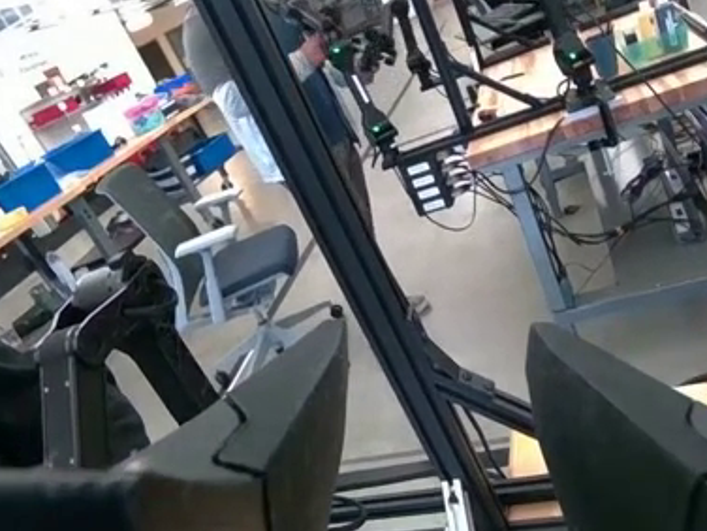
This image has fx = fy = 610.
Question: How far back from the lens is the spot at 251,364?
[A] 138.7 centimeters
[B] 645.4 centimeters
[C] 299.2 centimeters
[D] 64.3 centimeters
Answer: [C] 299.2 centimeters

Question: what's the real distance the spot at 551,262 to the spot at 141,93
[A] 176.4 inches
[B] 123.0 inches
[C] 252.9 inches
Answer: [A] 176.4 inches

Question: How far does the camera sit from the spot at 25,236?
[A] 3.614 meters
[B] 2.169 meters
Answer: [A] 3.614 meters

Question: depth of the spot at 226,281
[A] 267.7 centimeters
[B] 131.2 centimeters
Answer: [A] 267.7 centimeters

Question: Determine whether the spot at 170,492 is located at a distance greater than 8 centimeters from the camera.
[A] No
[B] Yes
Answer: [A] No

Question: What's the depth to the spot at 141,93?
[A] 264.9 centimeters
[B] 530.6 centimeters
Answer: [B] 530.6 centimeters

